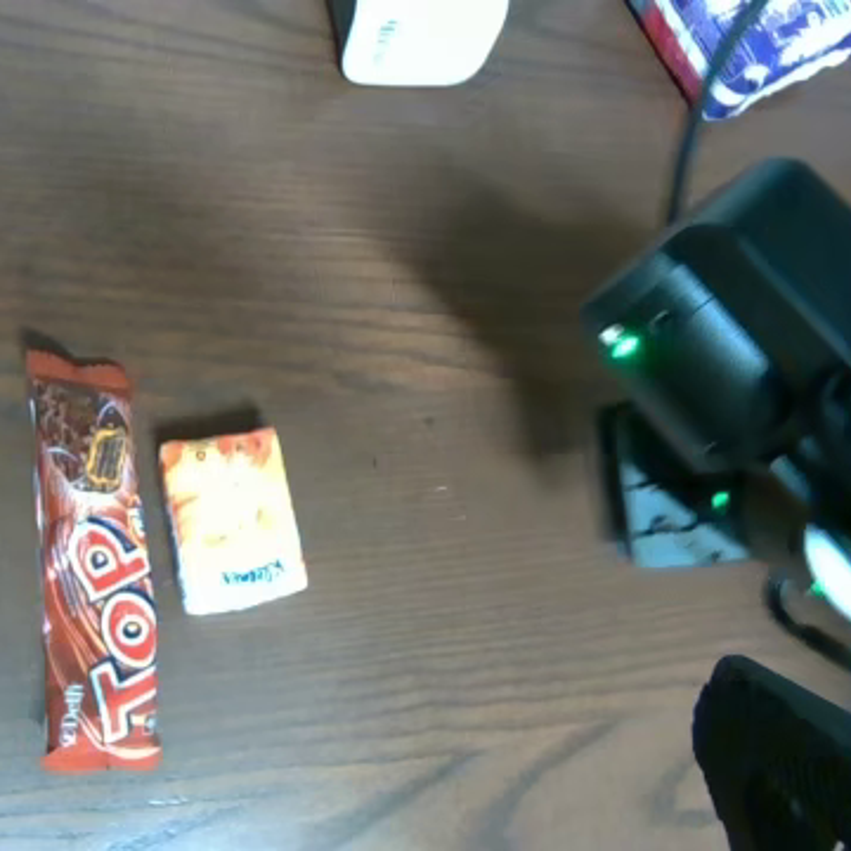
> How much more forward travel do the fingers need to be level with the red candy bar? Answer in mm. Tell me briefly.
Around 191 mm forward.
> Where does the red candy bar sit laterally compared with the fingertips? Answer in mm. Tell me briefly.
My estimate is 94 mm to the left.
